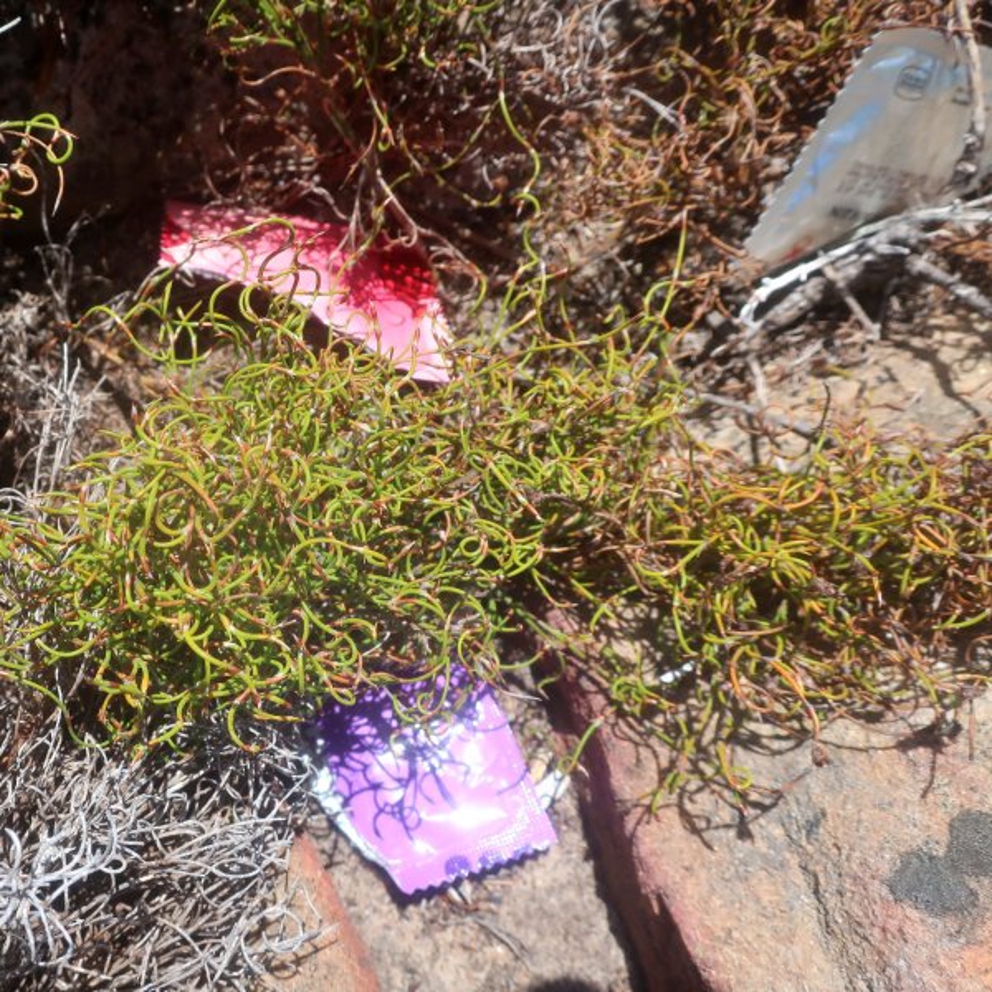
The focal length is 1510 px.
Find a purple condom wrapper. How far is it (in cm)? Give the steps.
Position in the image: (430, 787)
Endpoints: (318, 738), (556, 840)
Size in the image = √((556 − 318)² + (840 − 738)²) = 259 px
True size ≈ 5.5 cm
Depth = focal length × true size ÷ size in the image = 1510 × 5.5 ÷ 259 = 32.1 cm
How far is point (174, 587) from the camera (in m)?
0.279
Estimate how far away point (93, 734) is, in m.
0.298
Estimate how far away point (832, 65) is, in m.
0.326
